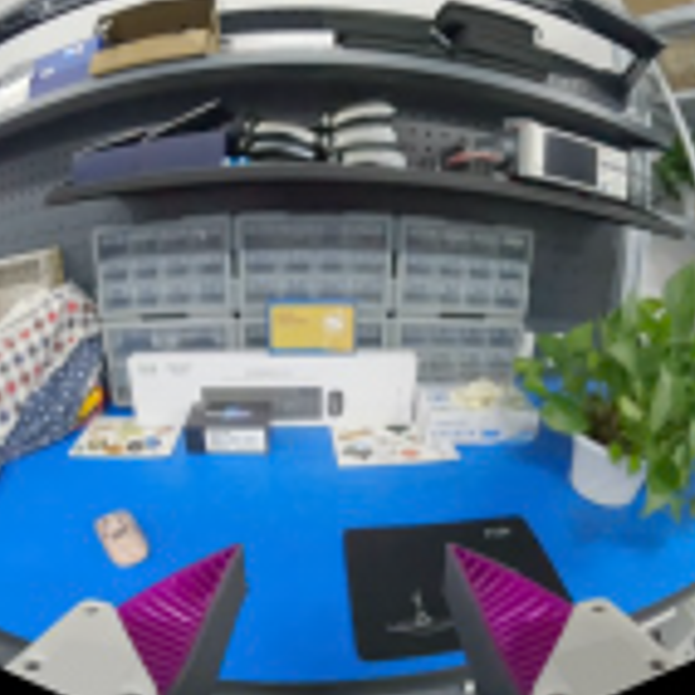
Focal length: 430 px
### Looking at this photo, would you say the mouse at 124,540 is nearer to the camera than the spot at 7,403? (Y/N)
Y.

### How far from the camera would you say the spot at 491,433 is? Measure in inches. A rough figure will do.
29 inches.

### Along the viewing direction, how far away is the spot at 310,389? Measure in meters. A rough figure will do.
0.77 meters.

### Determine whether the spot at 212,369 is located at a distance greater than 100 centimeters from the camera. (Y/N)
N.

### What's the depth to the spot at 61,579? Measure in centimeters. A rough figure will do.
38 centimeters.

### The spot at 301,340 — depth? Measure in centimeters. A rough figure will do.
74 centimeters.

